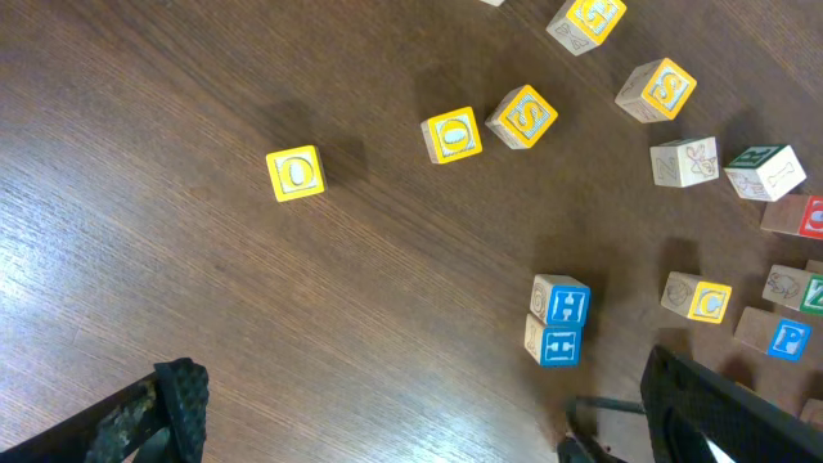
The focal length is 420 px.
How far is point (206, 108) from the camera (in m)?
0.277
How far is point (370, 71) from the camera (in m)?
0.286
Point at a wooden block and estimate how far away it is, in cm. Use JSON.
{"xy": [764, 171], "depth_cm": 30.1}
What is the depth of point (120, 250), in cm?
28.5
